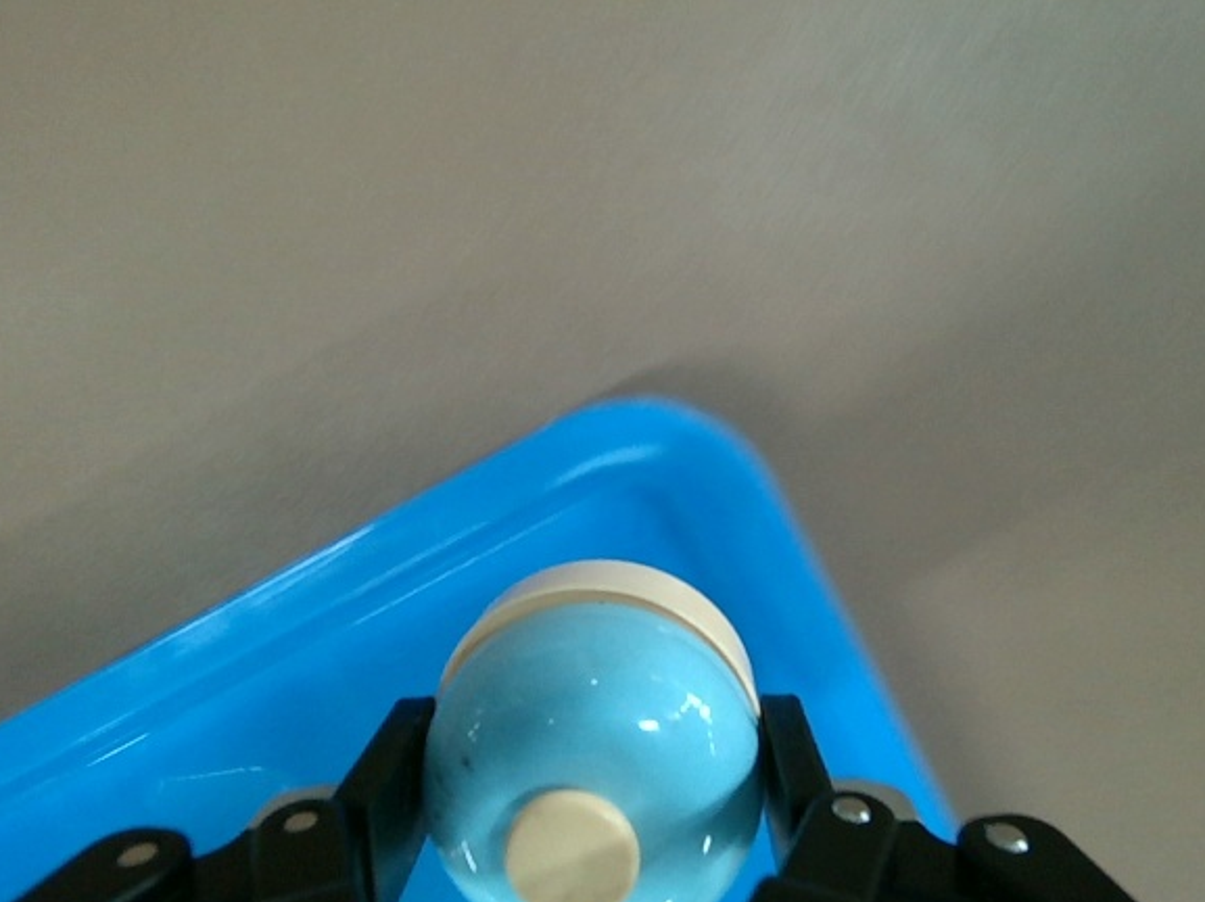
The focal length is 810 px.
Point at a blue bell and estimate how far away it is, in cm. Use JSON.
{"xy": [594, 736], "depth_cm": 12.0}
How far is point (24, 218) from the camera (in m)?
0.21
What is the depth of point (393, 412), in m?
0.22
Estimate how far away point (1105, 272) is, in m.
0.21
